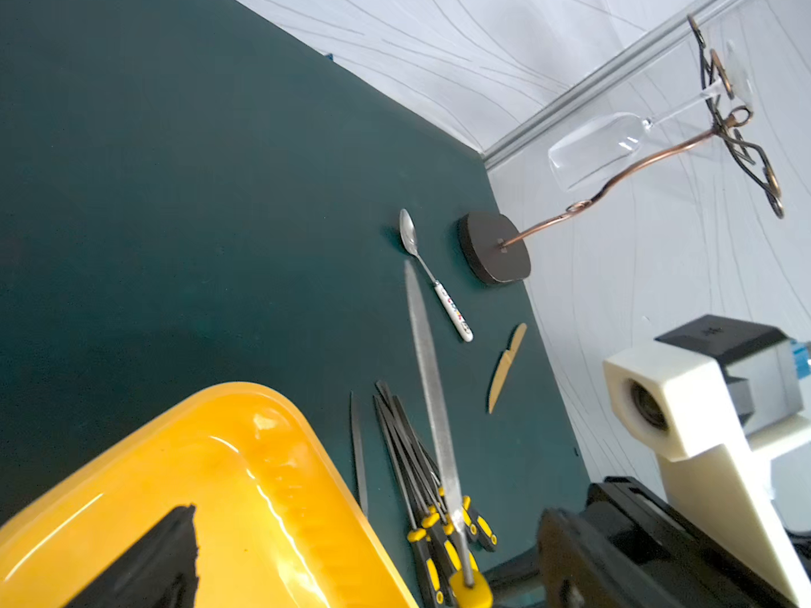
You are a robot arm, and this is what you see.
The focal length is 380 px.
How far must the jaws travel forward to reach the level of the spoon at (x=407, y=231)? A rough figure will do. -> 40 cm more.
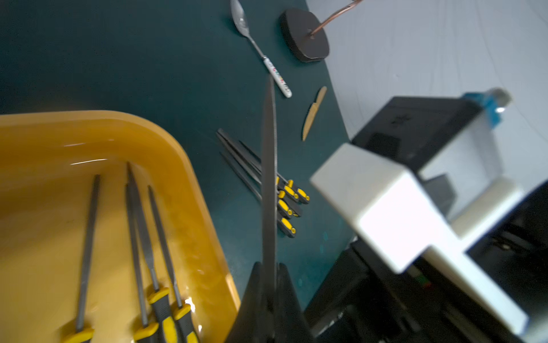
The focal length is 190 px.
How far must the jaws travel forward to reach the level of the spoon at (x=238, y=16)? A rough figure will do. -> 34 cm more.
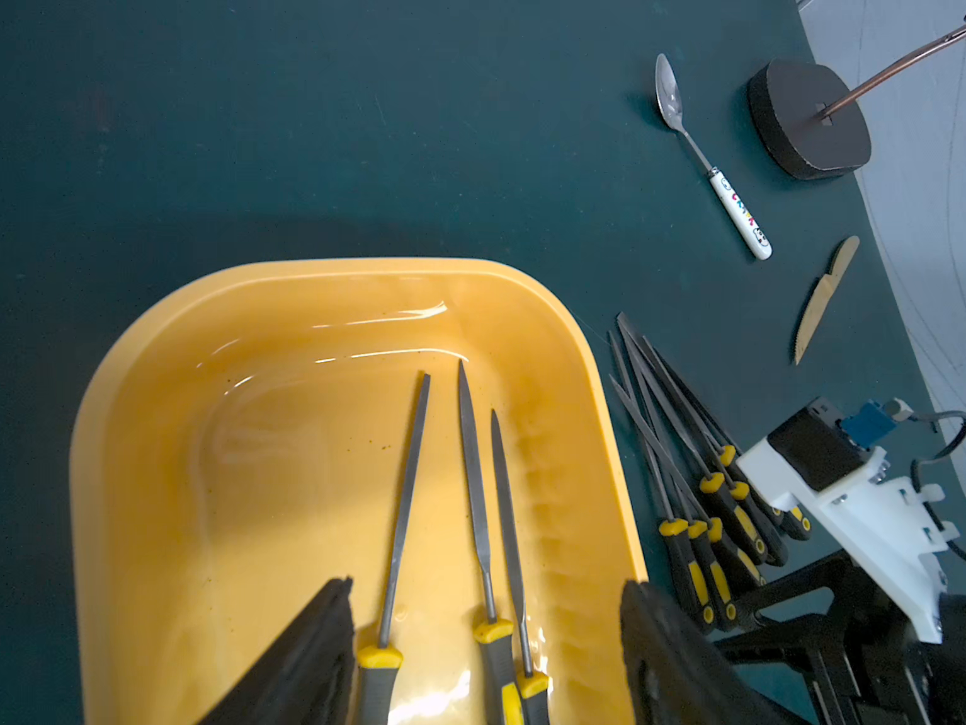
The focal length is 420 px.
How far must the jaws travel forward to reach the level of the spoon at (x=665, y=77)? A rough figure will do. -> 34 cm more.
